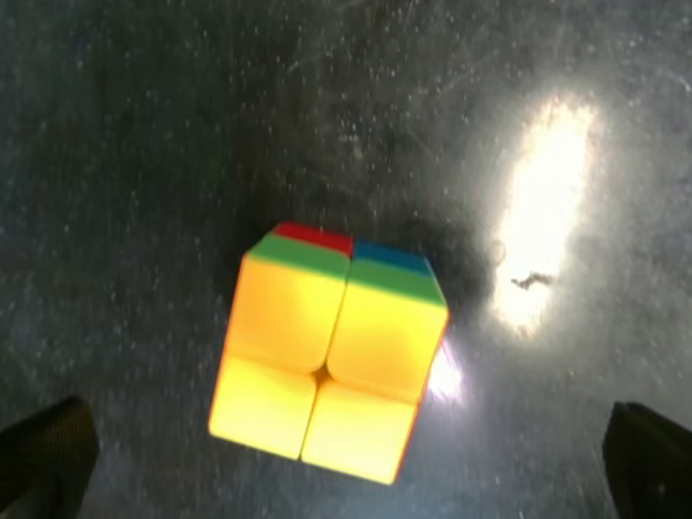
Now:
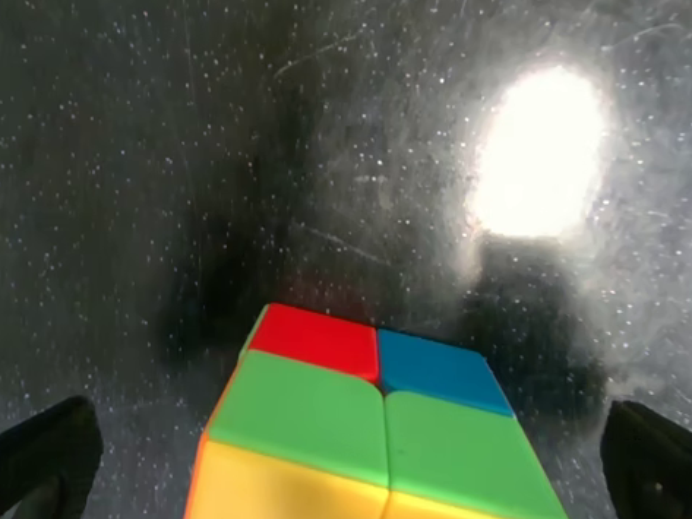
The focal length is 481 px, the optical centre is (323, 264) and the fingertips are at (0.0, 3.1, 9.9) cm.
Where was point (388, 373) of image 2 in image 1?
[357, 254]
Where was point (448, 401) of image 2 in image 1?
[392, 267]
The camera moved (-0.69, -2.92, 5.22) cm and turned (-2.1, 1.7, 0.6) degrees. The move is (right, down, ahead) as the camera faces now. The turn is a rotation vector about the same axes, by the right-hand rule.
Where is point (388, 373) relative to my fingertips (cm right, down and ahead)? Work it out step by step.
In image 1: (357, 254)
Lens distortion: small
Without the rotation = (357, 254) rotated by (2.1, -1.7, -0.6) degrees = (343, 236)
Shift in y = 236 - 373 = -137 px
Pixels from centre = 236 - 264 = -28 px
Depth = (focal length · move down - pixels from centre · move ahead) / shift = (481 · (-2.92) - (-28) · 5.22) / (-137) = (-1404.52 - (-146.16)) / (-137) = -1258.36 / (-137) = 9.2 cm
Right of the camera = (x - centre x) · depth / focal length = (388 - 323) · 9.2 / 481 = 1.2 cm
Down from the camera = (y - centre y) · depth / focal length = (373 - 264) · 9.2 / 481 = 2.1 cm
Offset = (right, down, depth) - fingertips = (1.2, 2.1, 9.2) - (0.0, 3.1, 9.9) = (1.2, -1.0, -0.7) cm
Between the fingers? maybe
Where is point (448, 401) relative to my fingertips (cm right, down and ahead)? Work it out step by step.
In image 1: (392, 267)
Lens distortion: small
Without the rotation = (392, 267) rotated by (2.1, -1.7, -0.6) degrees = (377, 249)
Shift in y = 249 - 401 = -152 px
Pixels from centre = 249 - 264 = -15 px
Depth = (focal length · move down - pixels from centre · move ahead) / shift = (481 · (-2.92) - (-15) · 5.22) / (-152) = (-1404.52 - (-78.3)) / (-152) = -1326.22 / (-152) = 8.7 cm
Right of the camera = (x - centre x) · depth / focal length = (448 - 323) · 8.7 / 481 = 2.3 cm
Down from the camera = (y - centre y) · depth / focal length = (401 - 264) · 8.7 / 481 = 2.5 cm
Offset = (right, down, depth) - fingertips = (2.3, 2.5, 8.7) - (0.0, 3.1, 9.9) = (2.3, -0.6, -1.2) cm
Between the fingers? maybe
